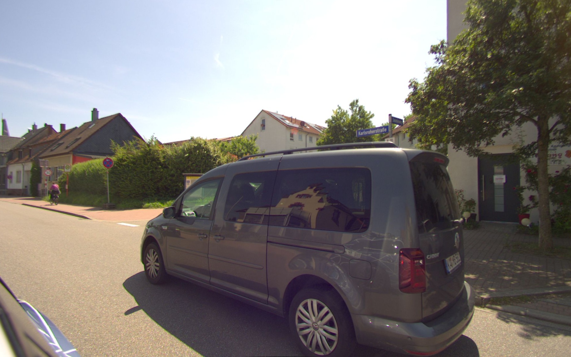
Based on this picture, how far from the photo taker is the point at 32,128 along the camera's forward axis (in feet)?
168

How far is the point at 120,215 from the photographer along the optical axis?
1435 centimetres

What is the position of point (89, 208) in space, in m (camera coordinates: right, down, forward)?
(-11.94, 1.87, 18.45)

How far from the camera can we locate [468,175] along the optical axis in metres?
1.90

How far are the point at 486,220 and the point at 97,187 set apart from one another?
917 inches

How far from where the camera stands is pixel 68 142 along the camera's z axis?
3507 centimetres

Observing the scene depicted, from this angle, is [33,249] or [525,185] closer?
[525,185]

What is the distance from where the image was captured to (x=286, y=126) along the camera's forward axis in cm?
4889

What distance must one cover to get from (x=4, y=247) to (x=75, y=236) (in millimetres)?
1650

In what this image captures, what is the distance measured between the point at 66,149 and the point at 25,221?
951 inches

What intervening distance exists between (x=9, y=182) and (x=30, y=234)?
159 ft

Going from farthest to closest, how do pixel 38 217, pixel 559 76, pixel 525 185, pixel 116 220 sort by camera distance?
1. pixel 38 217
2. pixel 116 220
3. pixel 559 76
4. pixel 525 185

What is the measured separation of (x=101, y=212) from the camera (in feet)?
52.9

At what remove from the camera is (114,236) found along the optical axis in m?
8.50

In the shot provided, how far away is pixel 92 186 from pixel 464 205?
968 inches

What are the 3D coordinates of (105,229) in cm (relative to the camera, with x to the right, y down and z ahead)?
(-598, 172, 1012)

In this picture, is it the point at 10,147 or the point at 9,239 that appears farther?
the point at 10,147

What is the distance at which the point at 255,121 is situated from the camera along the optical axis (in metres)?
53.3

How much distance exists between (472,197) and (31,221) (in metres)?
16.6

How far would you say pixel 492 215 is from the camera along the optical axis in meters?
2.81

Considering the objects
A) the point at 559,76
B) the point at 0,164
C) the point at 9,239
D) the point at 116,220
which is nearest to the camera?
the point at 559,76

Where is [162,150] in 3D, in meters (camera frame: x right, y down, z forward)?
(-7.36, -1.62, 18.36)
